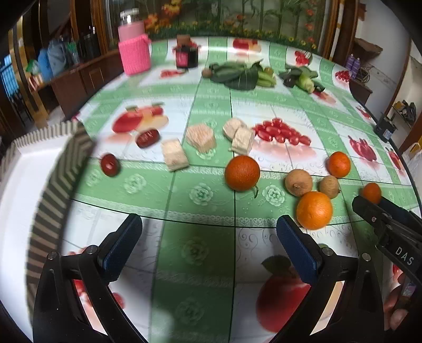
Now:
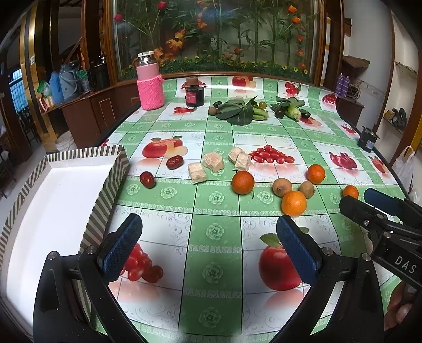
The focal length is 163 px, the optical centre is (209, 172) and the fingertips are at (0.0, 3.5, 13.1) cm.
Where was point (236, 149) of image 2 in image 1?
[235, 121]
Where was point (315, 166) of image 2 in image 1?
[339, 154]
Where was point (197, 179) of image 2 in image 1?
[173, 165]
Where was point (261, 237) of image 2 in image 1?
[263, 262]
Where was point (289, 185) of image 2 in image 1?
[310, 183]
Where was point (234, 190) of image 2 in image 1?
[229, 184]
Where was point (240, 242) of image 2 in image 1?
[232, 269]
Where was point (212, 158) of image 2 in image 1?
[199, 133]
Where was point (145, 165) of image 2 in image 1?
[113, 143]
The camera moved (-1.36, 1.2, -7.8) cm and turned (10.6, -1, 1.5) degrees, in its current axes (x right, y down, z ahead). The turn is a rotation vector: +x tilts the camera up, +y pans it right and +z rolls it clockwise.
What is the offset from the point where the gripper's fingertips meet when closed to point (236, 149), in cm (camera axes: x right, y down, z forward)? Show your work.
Same point in image 1: (235, 121)
Lens distortion: small
Without the rotation = (235, 121) rotated by (-10.6, 1, -1.5) degrees = (236, 152)
Disparity in y = 152 - 149 = 3 px, too small to triangulate
Estimated depth ≈ 25.7 cm
Right of the camera ≈ 4.5 cm
Down from the camera ≈ -3.7 cm
Offset = (right, down, depth) - fingertips = (4.5, -3.7, 25.7) - (0.0, 3.5, 13.1) = (4.5, -7.2, 12.6) cm
If I closed now, would that point be between the fingertips? no
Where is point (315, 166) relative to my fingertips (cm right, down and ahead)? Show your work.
Same point in image 1: (339, 154)
Lens distortion: too large to triangulate
Estimated depth ≈ 22.6 cm
Right of the camera ≈ 17.4 cm
Down from the camera ≈ -1.1 cm
Offset = (right, down, depth) - fingertips = (17.4, -1.1, 22.6) - (0.0, 3.5, 13.1) = (17.4, -4.6, 9.5) cm
If I closed now, would that point be between the fingertips? no
